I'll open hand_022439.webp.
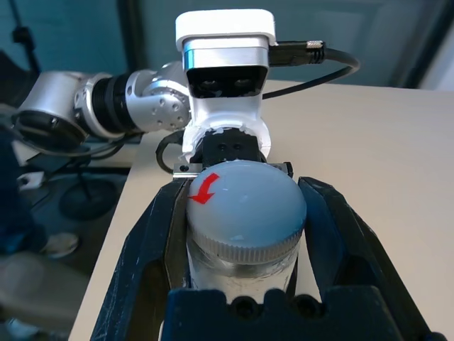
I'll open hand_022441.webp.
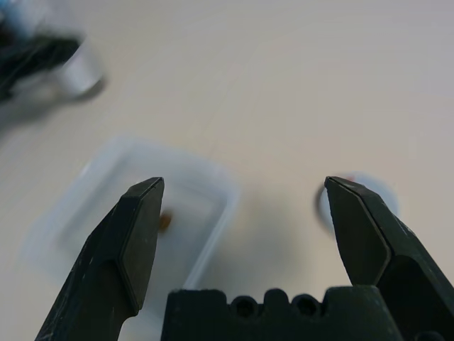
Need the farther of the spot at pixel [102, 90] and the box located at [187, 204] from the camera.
the spot at pixel [102, 90]
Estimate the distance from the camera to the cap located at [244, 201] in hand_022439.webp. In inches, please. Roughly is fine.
5 inches
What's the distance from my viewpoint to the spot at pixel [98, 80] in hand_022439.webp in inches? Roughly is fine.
11 inches
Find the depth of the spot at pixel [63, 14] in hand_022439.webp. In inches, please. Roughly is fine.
53 inches
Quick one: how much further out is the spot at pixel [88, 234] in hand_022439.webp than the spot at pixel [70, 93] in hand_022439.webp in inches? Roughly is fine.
34 inches
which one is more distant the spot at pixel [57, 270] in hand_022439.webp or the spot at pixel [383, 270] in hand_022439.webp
the spot at pixel [57, 270] in hand_022439.webp
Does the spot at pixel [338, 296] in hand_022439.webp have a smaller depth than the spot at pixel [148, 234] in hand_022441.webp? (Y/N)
Y
